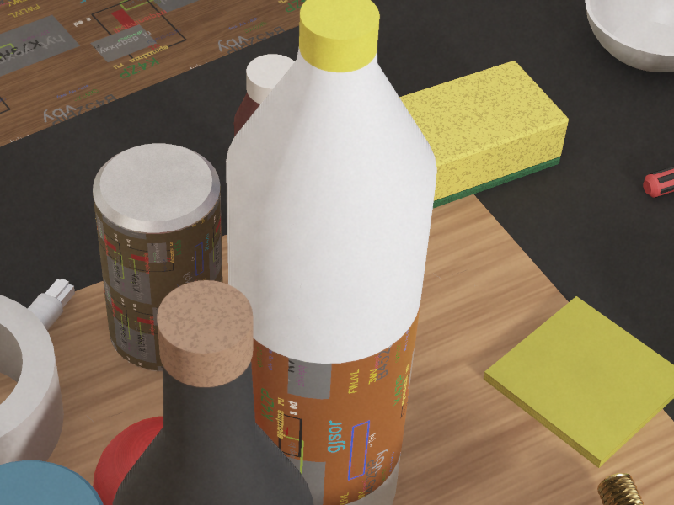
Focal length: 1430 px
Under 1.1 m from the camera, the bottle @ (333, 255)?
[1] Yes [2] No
[1] Yes

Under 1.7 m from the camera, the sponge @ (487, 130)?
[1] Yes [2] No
[1] Yes

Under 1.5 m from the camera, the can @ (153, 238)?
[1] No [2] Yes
[2] Yes

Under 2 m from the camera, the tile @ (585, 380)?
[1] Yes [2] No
[1] Yes

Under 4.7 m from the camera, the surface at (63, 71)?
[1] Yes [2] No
[1] Yes

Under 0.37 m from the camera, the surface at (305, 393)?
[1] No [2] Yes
[1] No

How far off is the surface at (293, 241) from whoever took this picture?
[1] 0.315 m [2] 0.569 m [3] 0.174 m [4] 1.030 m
[2] 0.569 m

